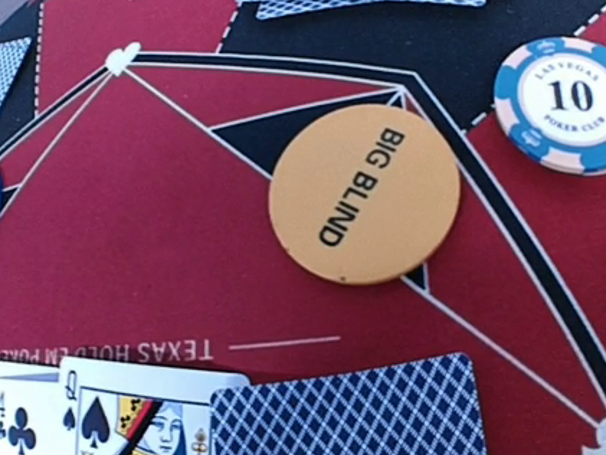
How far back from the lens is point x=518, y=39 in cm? About 12.5 centimeters.
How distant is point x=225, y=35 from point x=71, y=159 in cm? About 7.1 centimeters.
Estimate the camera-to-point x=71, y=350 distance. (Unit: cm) About 13.6 centimeters.
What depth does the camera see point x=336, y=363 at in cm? About 11.1 centimeters.
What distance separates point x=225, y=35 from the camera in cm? About 16.1 centimeters.
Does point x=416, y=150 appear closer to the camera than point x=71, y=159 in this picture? Yes.
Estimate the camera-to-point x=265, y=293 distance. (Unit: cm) About 12.3 centimeters.
